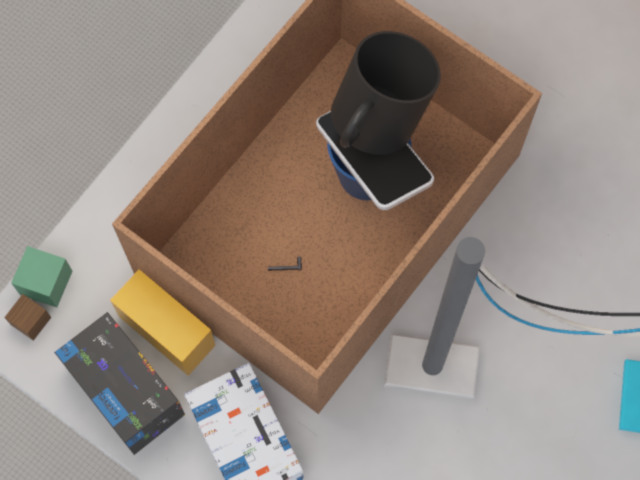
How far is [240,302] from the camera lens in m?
1.49

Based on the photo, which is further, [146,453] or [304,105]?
[304,105]

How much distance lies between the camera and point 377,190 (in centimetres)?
139.6

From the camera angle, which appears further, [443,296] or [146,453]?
[146,453]

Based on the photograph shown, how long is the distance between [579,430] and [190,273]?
459 mm

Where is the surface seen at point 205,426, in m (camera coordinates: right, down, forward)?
(-0.118, 0.192, 1.385)

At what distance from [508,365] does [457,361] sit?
0.06m

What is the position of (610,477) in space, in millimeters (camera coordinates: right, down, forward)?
(309, 253, 1431)

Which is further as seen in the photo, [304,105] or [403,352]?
[304,105]

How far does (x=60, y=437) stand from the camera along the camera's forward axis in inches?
93.28

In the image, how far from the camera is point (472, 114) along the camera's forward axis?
1527mm

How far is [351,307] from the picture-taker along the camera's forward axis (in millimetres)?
1489

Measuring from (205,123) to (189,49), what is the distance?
4.155 feet

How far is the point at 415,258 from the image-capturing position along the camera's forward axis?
4.421ft

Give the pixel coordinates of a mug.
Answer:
[393,77]

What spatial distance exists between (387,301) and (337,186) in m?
0.21

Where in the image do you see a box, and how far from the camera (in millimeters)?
(120, 383), 1390 millimeters

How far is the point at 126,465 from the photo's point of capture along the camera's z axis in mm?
1436

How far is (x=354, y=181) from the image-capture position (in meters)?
1.45
